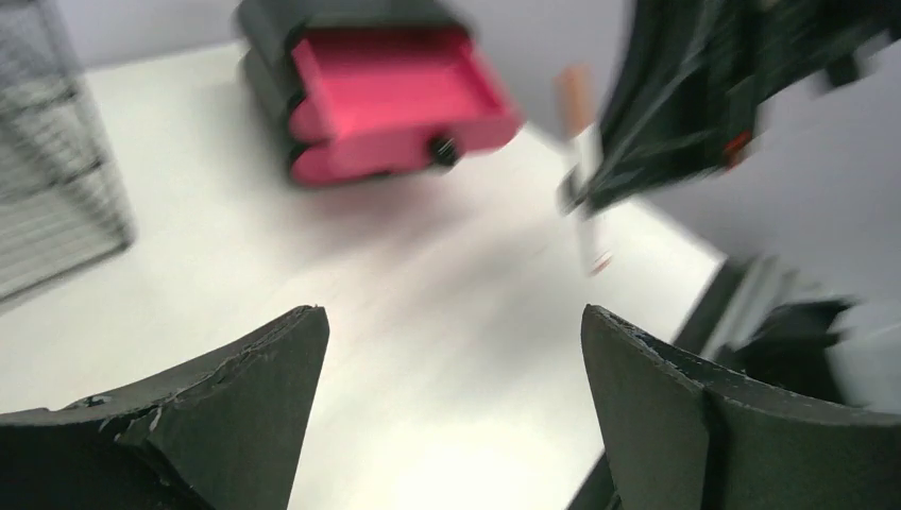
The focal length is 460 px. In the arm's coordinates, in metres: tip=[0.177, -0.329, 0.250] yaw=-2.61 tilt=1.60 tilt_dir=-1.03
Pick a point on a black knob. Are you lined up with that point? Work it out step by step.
Black knob: pixel (442, 148)
Spot straight below the gripper: (374, 502)
Gap right in the image ≈ 0.013 m
Gap up in the image ≈ 0.239 m
Image right, in the arm's axes = (cos(yaw), sin(yaw)) = (cos(-2.61), sin(-2.61)) = (-0.862, -0.507)
Image up, in the arm's axes = (-sin(yaw), cos(yaw)) = (0.507, -0.862)
Move = gap right × image right + gap up × image up = 0.013 × (-0.862, -0.507) + 0.239 × (0.507, -0.862) = (0.110, -0.213) m
Target = tip + move = (0.177, -0.329) + (0.110, -0.213) = (0.287, -0.542) m
Distance to move = √(0.110² + (-0.213)²) = 0.240 m
Lined up (within 0.02 m)? 0.240 ≥ 0.02, so no
